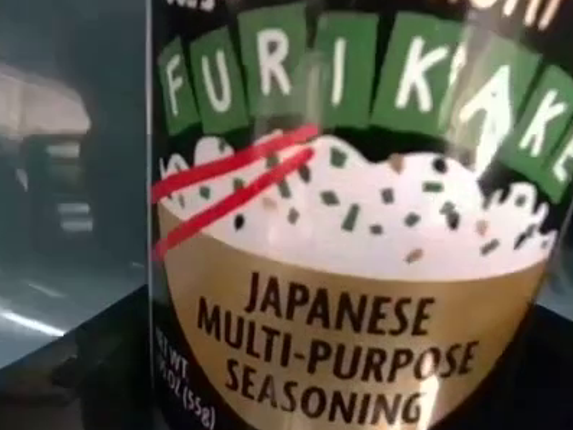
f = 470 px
**How far into the scene is the round dark jar at pixel [361, 240], counting from the camera (centimeters)?**
I'd say 5.6 centimeters.

**Of the two, point [332, 381] and point [137, 181], which is closest to the camera?**
Point [332, 381] is closer.

**Between point [67, 361] and point [93, 158], which is further from where the shot was taken?**
Point [93, 158] is deeper.

**Hey, which is nearer the camera, point [429, 194] or point [90, 56]?**
point [429, 194]

**At what distance from the camera does point [477, 313] appear (centimeters)?**
About 6.2 centimeters.

